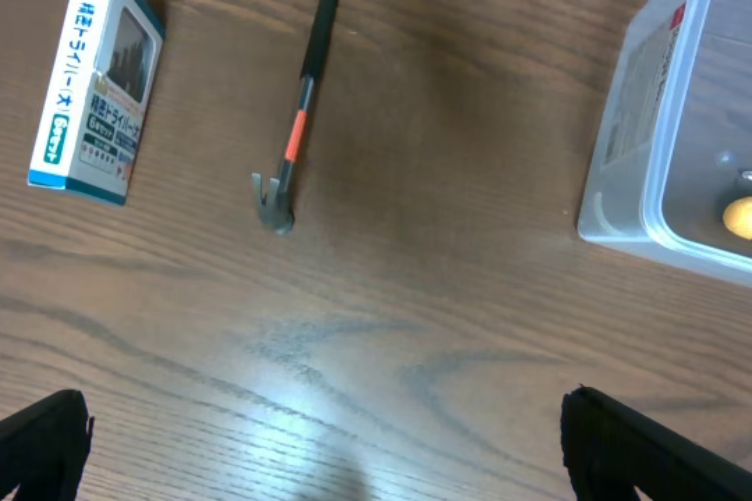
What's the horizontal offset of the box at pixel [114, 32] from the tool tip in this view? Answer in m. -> left by 0.130 m
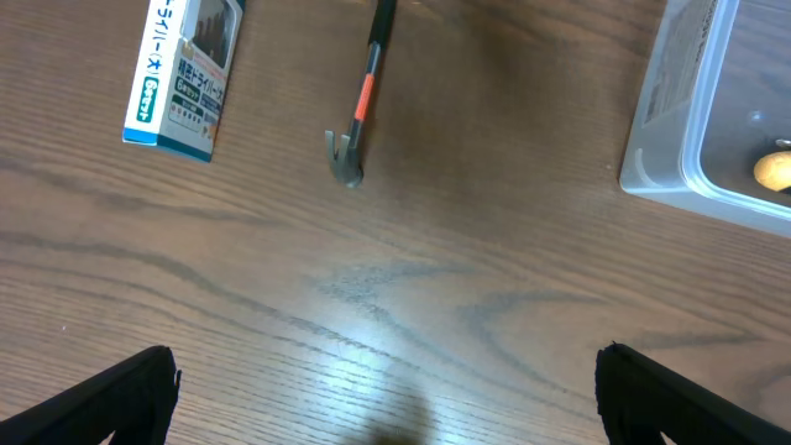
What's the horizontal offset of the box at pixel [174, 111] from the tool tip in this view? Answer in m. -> left by 0.140 m
